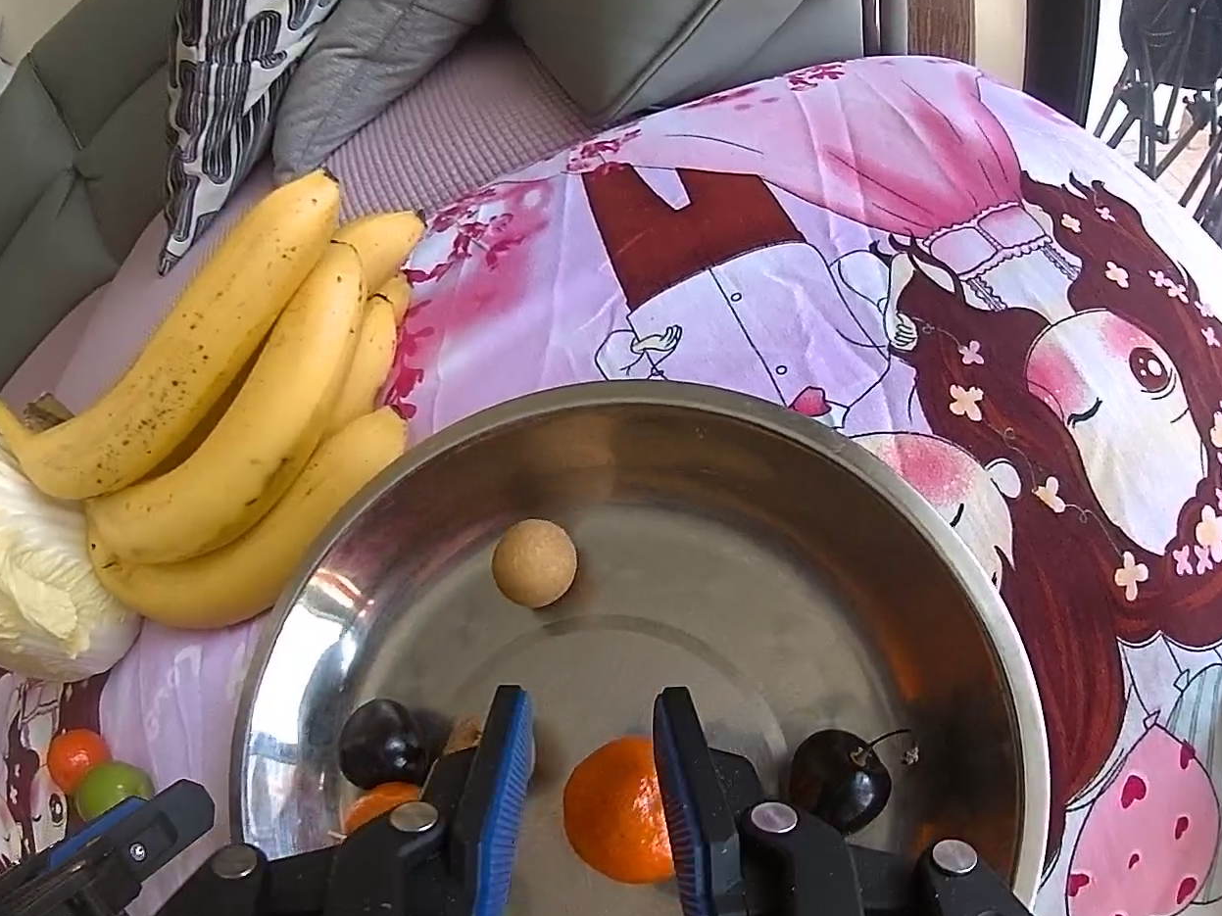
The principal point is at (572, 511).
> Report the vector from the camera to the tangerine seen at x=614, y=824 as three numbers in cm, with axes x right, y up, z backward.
0.7, -6.5, -13.0
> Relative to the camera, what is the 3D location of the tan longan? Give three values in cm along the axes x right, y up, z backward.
-1.5, -0.4, -17.5
